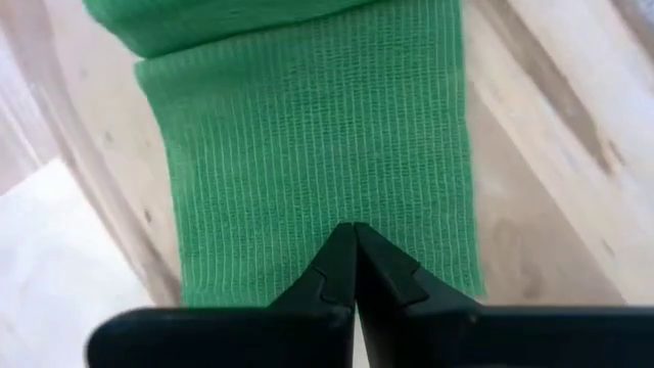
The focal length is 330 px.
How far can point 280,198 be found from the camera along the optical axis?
10.8 centimetres

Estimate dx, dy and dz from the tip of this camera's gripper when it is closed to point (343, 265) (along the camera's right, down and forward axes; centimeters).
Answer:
(-0.6, -0.1, -3.7)

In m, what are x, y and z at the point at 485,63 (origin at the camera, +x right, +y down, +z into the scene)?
(0.052, -0.039, 0.107)

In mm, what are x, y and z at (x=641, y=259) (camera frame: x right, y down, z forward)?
(101, 24, 104)

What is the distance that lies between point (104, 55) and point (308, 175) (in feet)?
0.28

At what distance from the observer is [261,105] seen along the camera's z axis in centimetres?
10.7

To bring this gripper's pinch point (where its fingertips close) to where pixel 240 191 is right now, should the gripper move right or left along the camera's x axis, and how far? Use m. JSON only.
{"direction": "left", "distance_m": 0.038}

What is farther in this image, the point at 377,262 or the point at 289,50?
the point at 289,50

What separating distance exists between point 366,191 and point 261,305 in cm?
5.2

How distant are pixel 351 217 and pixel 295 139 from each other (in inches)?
1.22

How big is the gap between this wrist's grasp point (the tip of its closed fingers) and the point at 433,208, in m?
0.03

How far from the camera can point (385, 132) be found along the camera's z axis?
0.11 metres

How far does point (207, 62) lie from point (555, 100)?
4.42 inches

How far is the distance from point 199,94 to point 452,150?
0.08 metres

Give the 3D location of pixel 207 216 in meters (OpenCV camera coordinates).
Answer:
(-0.039, 0.011, 0.110)

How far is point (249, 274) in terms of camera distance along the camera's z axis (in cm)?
11.0

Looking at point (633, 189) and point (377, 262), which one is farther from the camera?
point (633, 189)

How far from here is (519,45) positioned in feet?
0.35

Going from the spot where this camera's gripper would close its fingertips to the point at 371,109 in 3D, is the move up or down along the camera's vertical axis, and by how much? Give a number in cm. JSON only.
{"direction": "up", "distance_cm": 4.2}

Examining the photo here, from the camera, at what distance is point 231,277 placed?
0.11 m

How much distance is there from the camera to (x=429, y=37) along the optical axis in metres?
0.10

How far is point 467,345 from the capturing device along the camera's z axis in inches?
1.63

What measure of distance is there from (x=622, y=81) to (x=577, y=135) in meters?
0.02

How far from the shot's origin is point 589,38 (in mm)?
104
